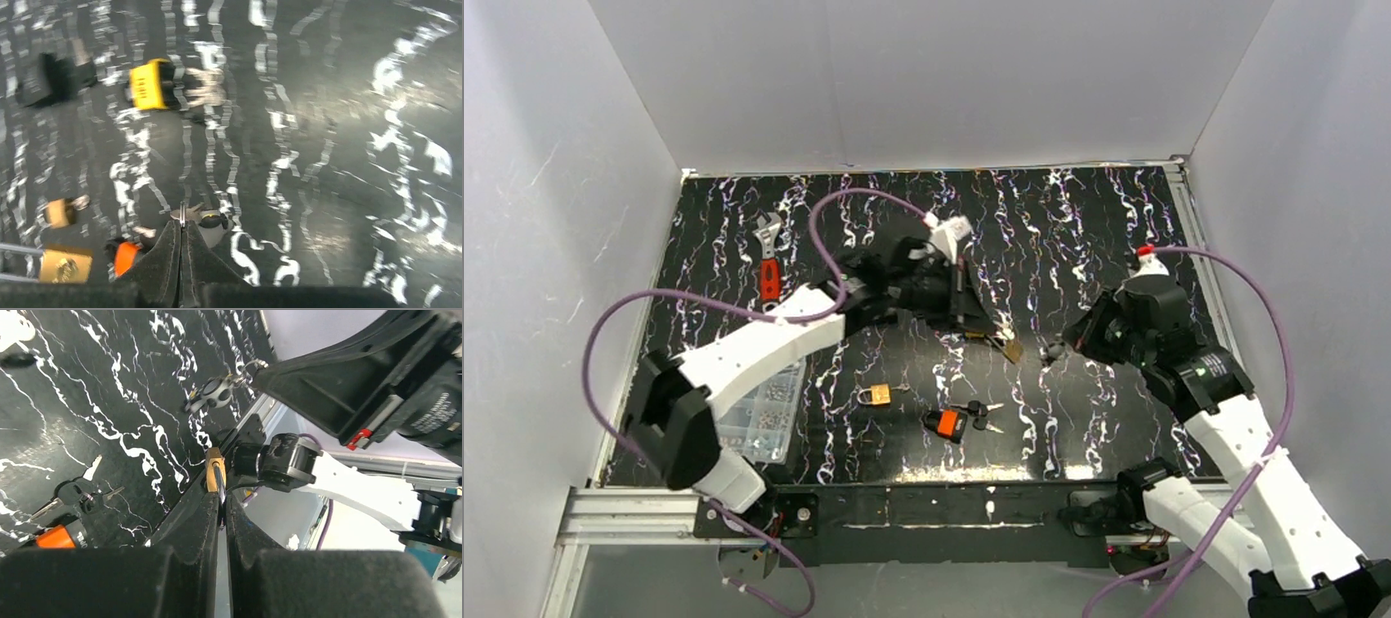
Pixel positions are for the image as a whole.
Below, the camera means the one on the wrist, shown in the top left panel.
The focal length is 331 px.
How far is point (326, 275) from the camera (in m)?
0.294
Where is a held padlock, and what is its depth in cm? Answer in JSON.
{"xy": [65, 266], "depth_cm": 18.3}
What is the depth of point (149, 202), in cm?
38.1
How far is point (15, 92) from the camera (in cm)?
47.7
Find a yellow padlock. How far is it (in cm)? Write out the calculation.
Position in the image: (152, 83)
Edges: (149, 60), (156, 109)
Span in pixels = sqrt((156 - 149)^2 + (109 - 60)^2) = 49 px
Physical span ≈ 5.0 cm
Distance from the camera = focal length * physical span / span in pixels = 331 * 5.0 / 49 = 33.8 cm
